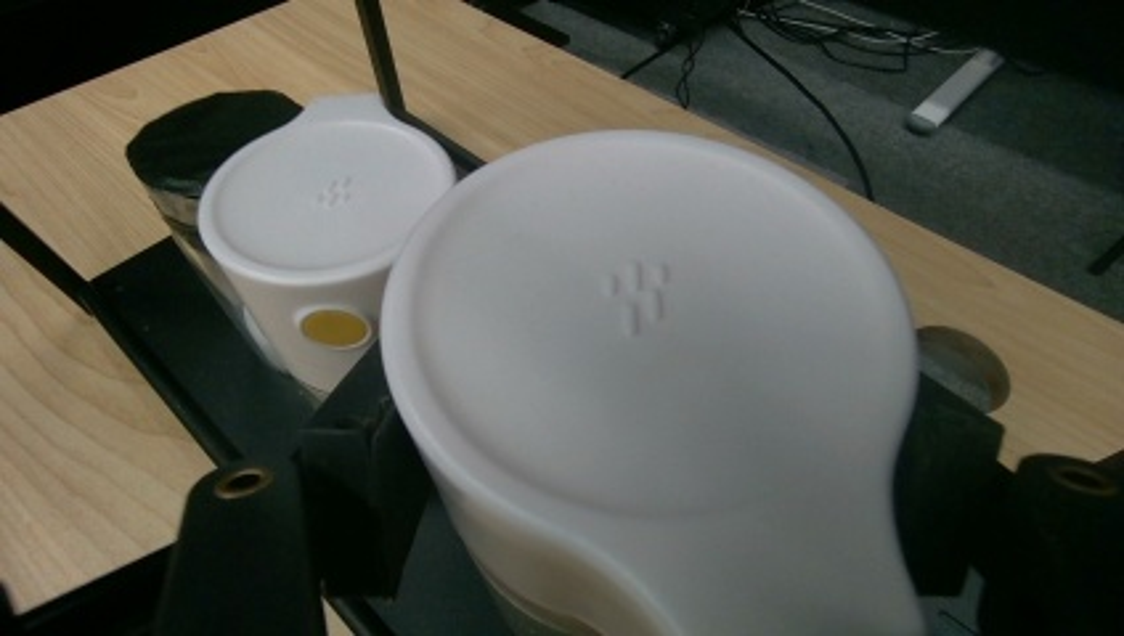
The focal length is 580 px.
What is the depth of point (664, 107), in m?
0.40
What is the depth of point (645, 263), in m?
0.08
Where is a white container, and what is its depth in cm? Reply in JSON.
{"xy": [650, 351], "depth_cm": 7.3}
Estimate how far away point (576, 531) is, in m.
0.06
